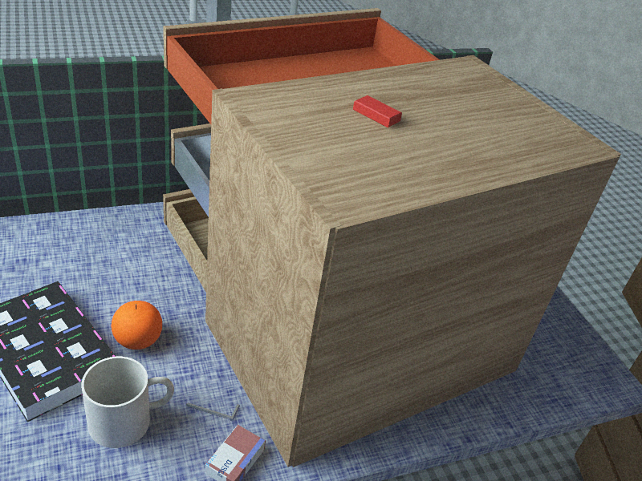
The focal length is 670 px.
Query: Estimate depth: the box @ (235, 455). (Unit: cm) Leave out the unit.
Result: 93.8
Query: Which is nearer in depth, the hex key @ (216, 413) or the block @ (377, 111)?
Result: block
Query: What distance separates point (474, 382) from the camera, in cm? Leave out the unit.
Result: 110.3
Query: Range to the mug @ (117, 390), in cm? Leave out the unit.
Result: 99.7
Query: the depth at point (603, 240), in cm? Leave out the unit.
Result: 260.5
Query: Camera distance of point (246, 349), in cm? Leave out the unit.
Result: 99.9
